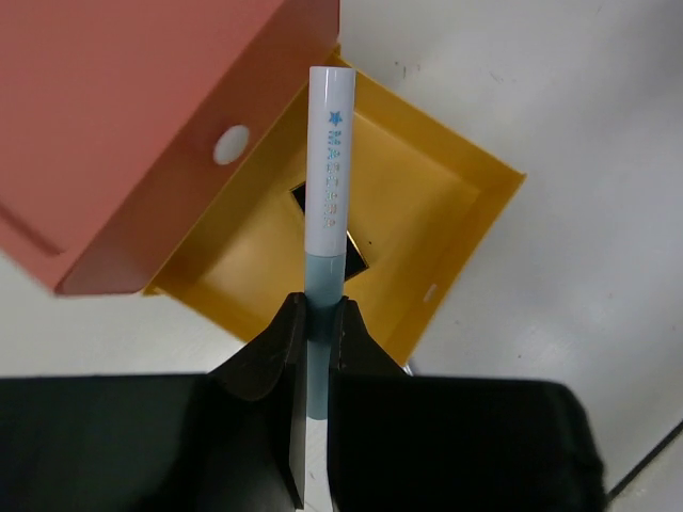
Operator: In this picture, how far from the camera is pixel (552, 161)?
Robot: 0.388 m.
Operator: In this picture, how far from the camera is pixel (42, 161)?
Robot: 0.165 m.
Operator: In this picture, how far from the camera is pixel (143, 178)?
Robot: 0.165 m.
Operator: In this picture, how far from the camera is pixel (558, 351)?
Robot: 0.371 m.
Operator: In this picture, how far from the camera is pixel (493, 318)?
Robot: 0.374 m.
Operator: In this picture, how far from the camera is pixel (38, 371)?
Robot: 0.372 m.
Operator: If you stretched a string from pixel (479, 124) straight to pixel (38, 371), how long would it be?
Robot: 0.461 m.
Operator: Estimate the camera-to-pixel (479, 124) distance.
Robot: 0.391 m.
